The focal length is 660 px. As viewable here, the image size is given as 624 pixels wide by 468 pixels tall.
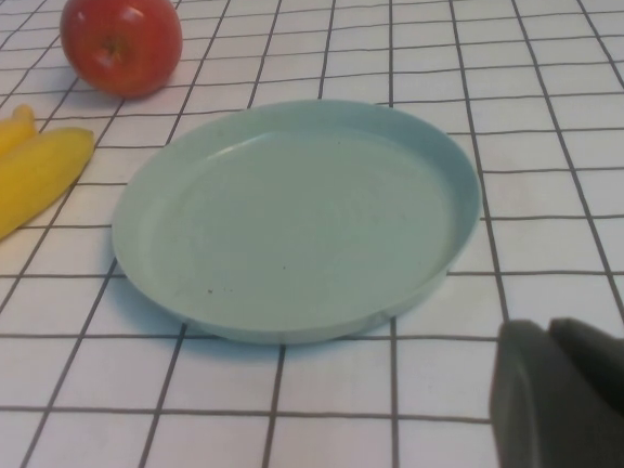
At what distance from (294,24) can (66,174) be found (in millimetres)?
254

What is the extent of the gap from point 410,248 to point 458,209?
3.5 cm

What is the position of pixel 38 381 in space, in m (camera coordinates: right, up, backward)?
(-0.122, -0.066, -0.292)

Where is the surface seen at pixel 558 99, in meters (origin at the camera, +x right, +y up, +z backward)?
(0.158, 0.087, -0.432)

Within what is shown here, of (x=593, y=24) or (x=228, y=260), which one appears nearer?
(x=228, y=260)

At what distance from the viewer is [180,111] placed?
466 millimetres

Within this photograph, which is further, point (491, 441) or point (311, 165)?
point (311, 165)

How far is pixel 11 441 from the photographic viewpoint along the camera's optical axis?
269 millimetres

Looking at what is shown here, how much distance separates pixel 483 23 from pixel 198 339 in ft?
1.192

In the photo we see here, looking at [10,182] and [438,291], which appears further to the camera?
[10,182]

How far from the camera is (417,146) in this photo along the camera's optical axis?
1.262 ft

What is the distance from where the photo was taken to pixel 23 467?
0.259m

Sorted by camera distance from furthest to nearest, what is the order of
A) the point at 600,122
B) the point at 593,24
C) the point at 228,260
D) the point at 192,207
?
the point at 593,24, the point at 600,122, the point at 192,207, the point at 228,260

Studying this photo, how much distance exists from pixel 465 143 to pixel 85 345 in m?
0.246

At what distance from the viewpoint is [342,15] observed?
0.561m

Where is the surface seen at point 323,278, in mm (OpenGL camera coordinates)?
(6, -22, -319)

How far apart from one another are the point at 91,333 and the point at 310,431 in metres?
0.121

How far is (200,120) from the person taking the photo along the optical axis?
453 millimetres

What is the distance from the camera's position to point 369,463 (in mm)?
247

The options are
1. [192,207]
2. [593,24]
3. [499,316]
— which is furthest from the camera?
[593,24]

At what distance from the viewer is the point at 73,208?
38.9 cm

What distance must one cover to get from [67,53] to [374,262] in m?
0.269

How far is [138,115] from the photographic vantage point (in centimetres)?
46.6
